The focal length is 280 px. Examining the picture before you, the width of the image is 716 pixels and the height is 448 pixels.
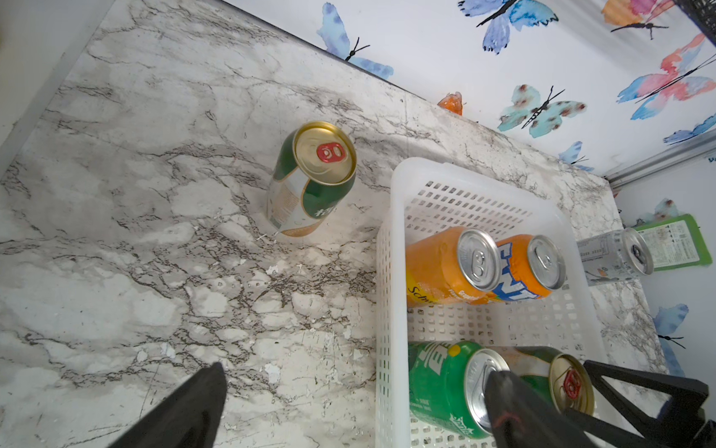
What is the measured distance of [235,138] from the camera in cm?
31.3

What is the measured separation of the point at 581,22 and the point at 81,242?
625mm

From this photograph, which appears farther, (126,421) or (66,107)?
(66,107)

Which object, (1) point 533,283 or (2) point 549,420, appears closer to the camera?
(2) point 549,420

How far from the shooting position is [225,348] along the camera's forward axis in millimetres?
249

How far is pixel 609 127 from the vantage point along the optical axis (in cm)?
55.4

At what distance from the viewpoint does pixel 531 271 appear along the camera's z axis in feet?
0.91

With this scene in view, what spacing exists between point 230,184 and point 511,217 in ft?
1.09

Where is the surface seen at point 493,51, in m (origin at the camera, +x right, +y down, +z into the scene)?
(0.204, -0.244, 0.428)

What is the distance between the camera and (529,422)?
0.236 ft

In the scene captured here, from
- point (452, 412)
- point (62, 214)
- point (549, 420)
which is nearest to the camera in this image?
point (549, 420)

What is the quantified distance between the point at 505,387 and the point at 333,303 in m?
0.23

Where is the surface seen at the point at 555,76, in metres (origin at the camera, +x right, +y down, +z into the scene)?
(0.321, -0.224, 0.463)

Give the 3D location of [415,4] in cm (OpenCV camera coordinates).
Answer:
(7.6, -27.5, 37.8)

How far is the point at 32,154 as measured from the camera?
23.1cm

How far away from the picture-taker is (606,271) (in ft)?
1.11

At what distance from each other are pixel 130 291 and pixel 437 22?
467 mm

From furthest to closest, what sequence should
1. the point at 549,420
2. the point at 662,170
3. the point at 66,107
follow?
the point at 662,170
the point at 66,107
the point at 549,420

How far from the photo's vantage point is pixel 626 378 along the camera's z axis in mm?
249

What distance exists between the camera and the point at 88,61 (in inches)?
10.68

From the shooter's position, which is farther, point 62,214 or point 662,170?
point 662,170

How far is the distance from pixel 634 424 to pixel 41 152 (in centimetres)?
54.9

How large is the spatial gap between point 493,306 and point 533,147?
37.1 cm
